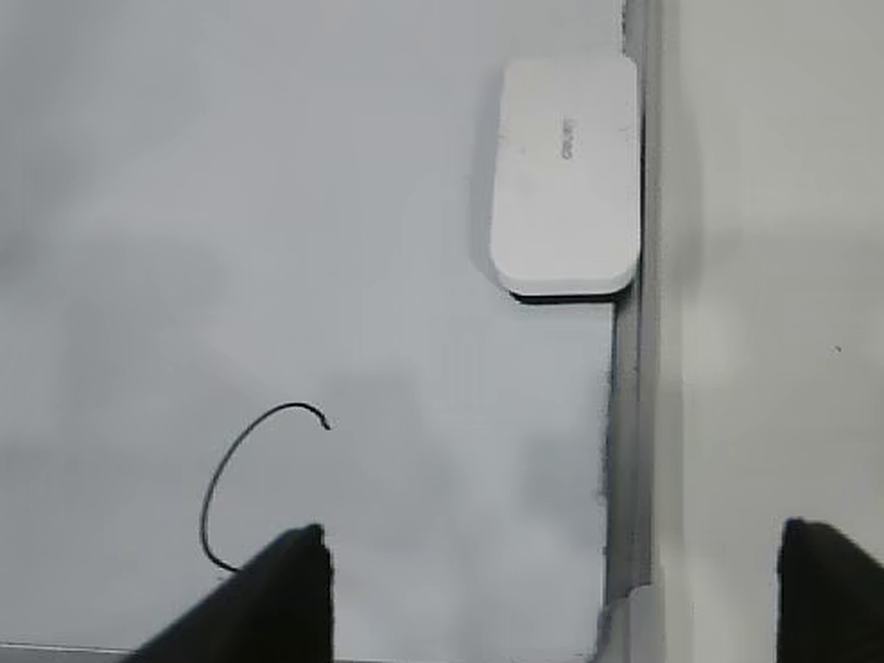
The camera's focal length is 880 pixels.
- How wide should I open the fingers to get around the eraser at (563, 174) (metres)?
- 0.060 metres
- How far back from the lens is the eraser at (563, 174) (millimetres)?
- 360 millimetres
